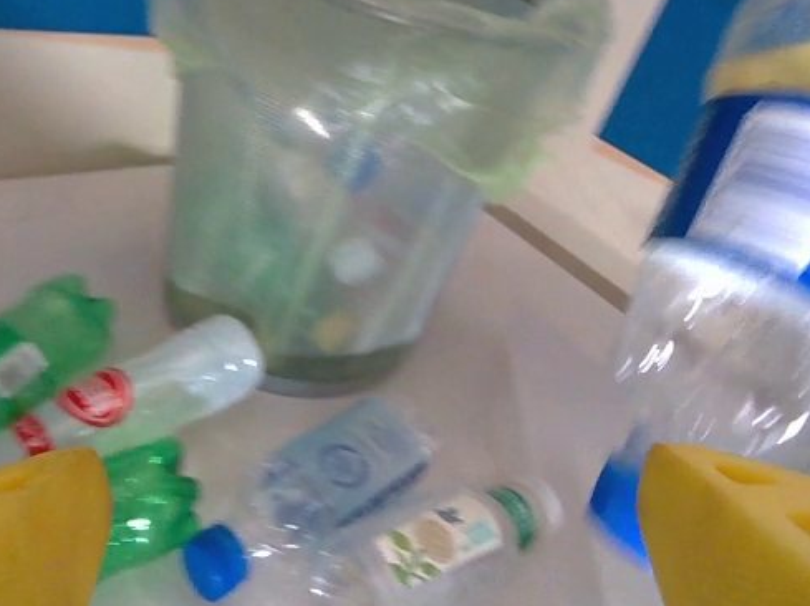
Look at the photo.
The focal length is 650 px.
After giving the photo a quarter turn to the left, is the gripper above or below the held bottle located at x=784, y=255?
below

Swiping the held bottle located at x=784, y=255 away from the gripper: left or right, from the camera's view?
right

